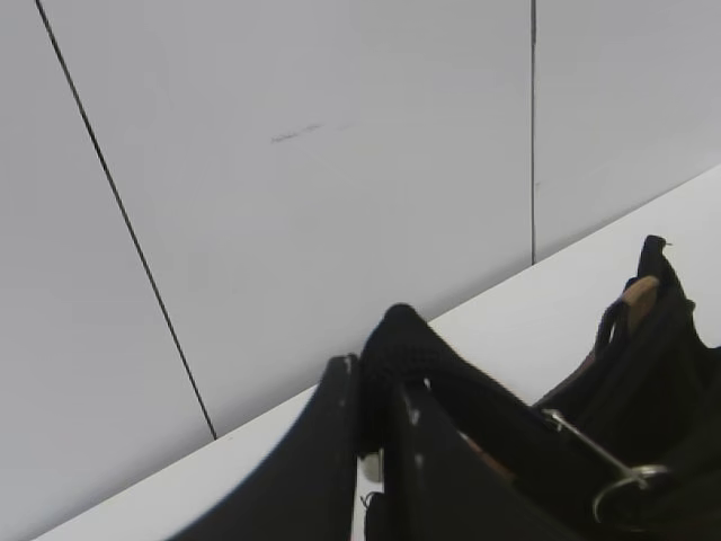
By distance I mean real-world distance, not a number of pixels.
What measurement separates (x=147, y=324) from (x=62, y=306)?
0.064 metres

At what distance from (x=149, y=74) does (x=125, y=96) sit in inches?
0.86

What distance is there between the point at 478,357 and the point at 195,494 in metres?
0.279

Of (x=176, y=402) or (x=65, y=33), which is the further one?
(x=176, y=402)

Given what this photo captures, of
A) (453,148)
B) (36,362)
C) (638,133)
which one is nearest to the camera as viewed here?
(36,362)

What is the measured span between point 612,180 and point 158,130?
55.8cm

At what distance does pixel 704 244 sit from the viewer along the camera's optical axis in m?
0.662

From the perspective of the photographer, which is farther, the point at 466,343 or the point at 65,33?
the point at 466,343

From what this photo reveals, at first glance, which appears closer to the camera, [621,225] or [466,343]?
[466,343]

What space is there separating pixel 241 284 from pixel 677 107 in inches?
23.76

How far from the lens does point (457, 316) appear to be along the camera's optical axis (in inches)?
23.68

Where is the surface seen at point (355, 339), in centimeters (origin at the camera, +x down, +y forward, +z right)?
(9.0, 58.5, -1.0)

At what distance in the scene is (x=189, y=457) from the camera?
487 millimetres

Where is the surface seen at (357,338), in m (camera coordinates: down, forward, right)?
(0.089, 0.586, -0.007)

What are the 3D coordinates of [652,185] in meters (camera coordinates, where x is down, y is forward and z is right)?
(-0.095, 0.762, 0.394)

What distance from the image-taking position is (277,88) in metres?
0.436

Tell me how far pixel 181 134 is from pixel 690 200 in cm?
67.0

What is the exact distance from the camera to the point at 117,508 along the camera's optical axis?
17.55 inches

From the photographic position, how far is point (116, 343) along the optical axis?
17.63 inches

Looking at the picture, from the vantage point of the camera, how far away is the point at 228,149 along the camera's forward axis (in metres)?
0.434

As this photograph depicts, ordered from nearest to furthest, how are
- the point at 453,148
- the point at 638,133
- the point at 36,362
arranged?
the point at 36,362, the point at 453,148, the point at 638,133

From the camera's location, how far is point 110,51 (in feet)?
1.204

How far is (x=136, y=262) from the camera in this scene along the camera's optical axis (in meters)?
0.431
